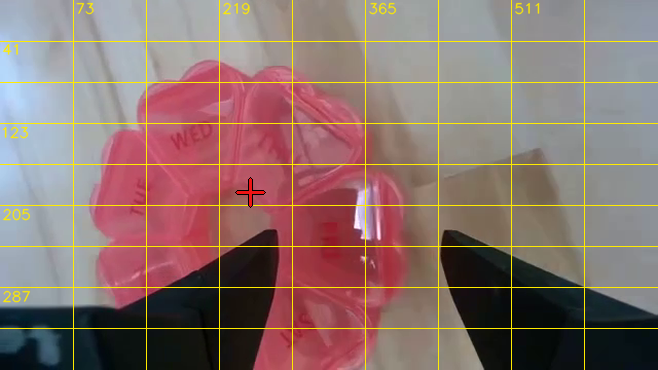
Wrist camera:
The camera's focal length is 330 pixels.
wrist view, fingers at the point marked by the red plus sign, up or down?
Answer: up
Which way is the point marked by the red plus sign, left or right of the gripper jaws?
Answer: left
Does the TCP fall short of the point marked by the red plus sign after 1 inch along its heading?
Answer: No
